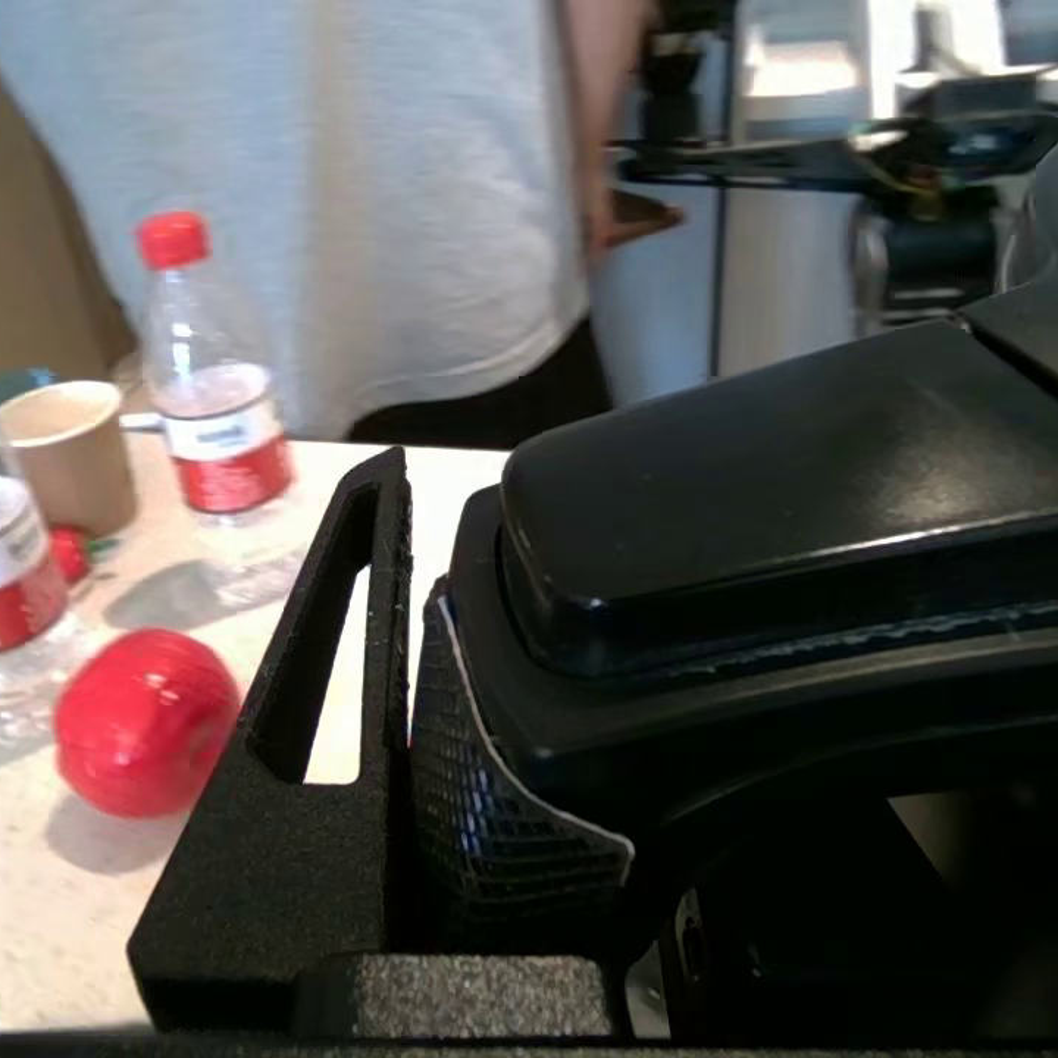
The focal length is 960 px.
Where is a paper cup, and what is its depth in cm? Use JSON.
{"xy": [71, 456], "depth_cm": 55.0}
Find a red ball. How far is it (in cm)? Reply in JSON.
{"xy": [147, 722], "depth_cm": 38.6}
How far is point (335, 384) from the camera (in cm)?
74.1
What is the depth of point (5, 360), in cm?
268.9
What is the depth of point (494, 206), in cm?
69.5
